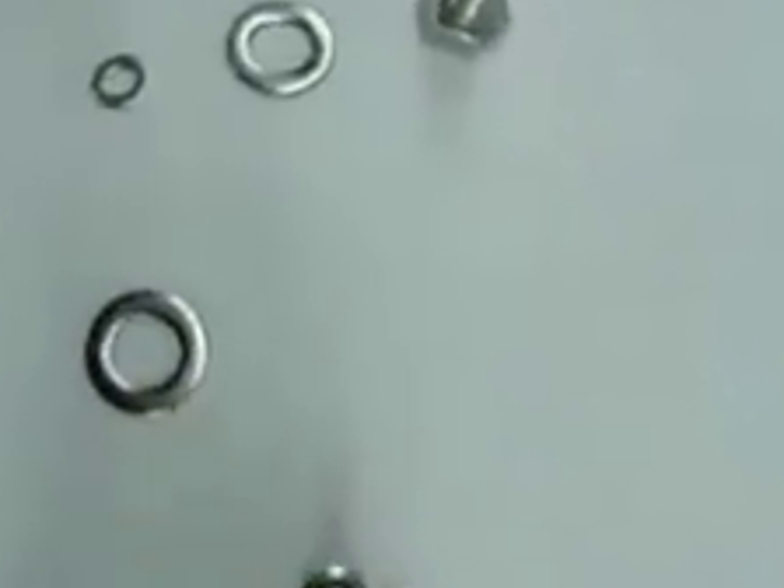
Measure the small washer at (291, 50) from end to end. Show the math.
Physical size ≈ 3.4 cm
Opposite edges: (229, 50), (330, 50)
Size in the image = 330 - 229 = 101 px
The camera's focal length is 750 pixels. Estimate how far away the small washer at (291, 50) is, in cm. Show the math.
Distance = focal length * physical size / size in the image = 750 * 3.4 / 101 = 25.2 cm
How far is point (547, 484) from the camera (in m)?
0.218
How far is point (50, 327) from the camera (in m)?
0.207
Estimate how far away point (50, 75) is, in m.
0.223
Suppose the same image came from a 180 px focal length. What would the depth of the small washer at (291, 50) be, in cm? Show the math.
Distance = focal length * physical size / size in the image = 180 * 3.4 / 101 = 6.1 cm
